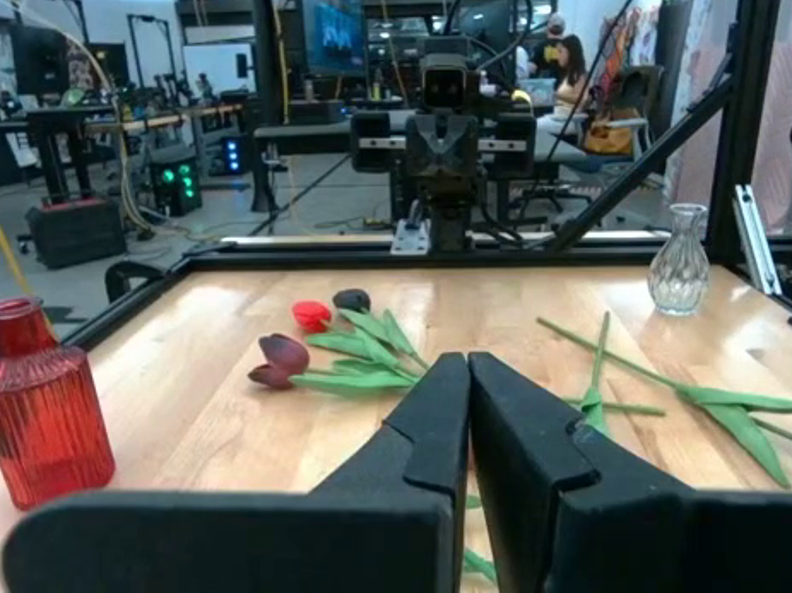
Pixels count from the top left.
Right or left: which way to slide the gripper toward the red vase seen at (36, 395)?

Left.

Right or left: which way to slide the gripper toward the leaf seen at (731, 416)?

Right.

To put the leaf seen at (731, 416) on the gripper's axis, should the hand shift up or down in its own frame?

Down.

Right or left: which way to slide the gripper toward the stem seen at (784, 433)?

Right.

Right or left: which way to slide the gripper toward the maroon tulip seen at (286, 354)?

Left.

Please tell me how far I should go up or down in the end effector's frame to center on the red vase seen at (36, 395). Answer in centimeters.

10.9 cm down.

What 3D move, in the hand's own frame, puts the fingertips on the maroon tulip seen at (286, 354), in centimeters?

11.9 cm left, then 15.3 cm down, then 32.2 cm forward.

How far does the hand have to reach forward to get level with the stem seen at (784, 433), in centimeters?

Around 23.1 cm.

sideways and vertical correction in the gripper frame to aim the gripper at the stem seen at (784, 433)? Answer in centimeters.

24.7 cm right, then 16.9 cm down.

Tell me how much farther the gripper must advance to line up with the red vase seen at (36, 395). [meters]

Around 0.179 m.

